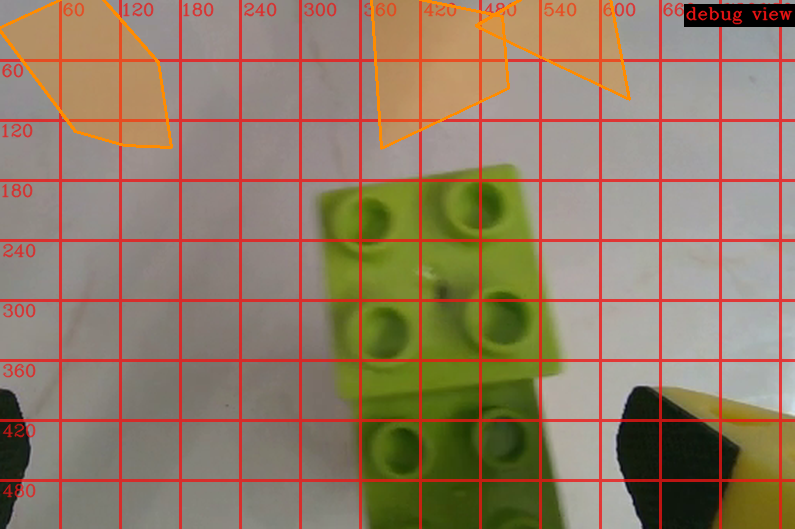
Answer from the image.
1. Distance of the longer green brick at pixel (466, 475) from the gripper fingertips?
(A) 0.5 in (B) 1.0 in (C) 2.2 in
B
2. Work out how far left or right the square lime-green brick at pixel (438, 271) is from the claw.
Right 0.7 in.
